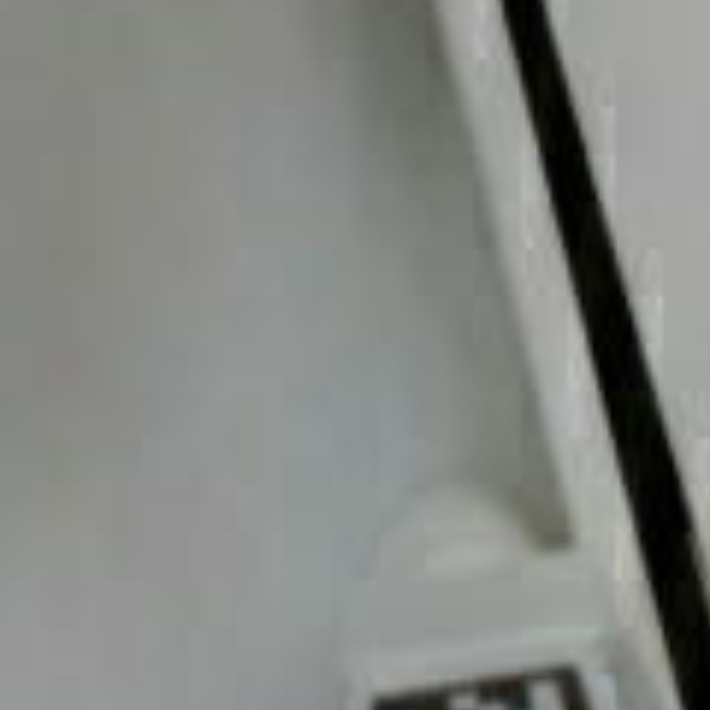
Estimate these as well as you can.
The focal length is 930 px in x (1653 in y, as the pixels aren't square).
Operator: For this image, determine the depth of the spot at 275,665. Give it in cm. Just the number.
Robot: 14.8
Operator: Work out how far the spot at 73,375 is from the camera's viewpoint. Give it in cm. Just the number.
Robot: 15.0
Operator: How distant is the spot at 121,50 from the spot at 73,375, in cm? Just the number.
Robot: 2.9
